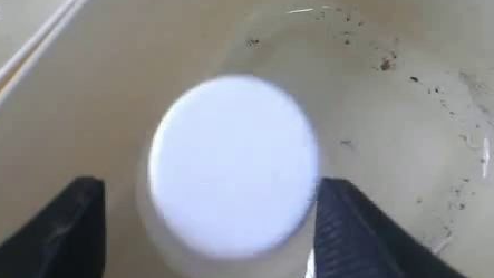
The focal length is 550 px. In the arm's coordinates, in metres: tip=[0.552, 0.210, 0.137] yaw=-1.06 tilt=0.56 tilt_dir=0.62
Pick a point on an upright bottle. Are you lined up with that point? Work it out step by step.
Upright bottle: at (231, 173)
Going straight down, the gripper lands at: (213, 215)
Offset right in the picture ≈ 0.004 m
Offset up in the picture ≈ 0.009 m
Picture right, in the arm's axes = (cos(yaw), sin(yaw)) = (cos(-1.06), sin(-1.06)) = (0.489, -0.872)
Picture up, in the arm's axes = (-sin(yaw), cos(yaw)) = (0.872, 0.489)
Move = offset right * picture right + offset up * picture up = 0.004 * (0.489, -0.872) + 0.009 * (0.872, 0.489) = (0.010, 0.001) m
Goal = tip + move = (0.552, 0.210) + (0.010, 0.001) = (0.562, 0.211) m
Length of the move = sqrt(0.010^2 + 0.001^2) = 0.010 m
Lined up (within 0.02 m)? 0.010 < 0.02, so yes
